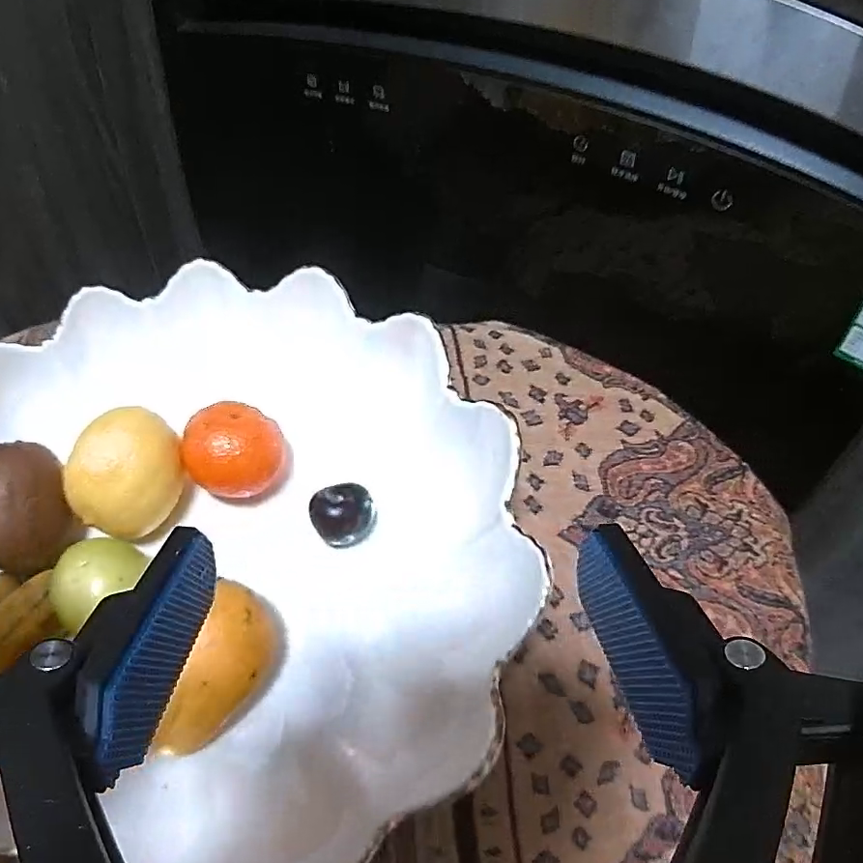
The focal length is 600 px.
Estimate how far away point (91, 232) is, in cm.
50.8
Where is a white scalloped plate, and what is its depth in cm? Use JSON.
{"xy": [465, 423], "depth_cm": 23.8}
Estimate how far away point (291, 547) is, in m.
0.26
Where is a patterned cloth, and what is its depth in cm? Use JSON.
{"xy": [629, 481], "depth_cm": 28.1}
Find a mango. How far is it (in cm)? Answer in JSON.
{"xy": [218, 665], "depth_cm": 18.9}
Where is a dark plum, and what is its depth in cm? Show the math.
Location: (344, 515)
Edges: (335, 485), (351, 546)
Size in pixels = √((351 - 335)² + (546 - 485)²) = 63 px
True size ≈ 2.8 cm
Depth = focal length × true size / size in pixels = 600 × 2.8 / 63 = 26.7 cm
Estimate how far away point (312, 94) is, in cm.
38.2
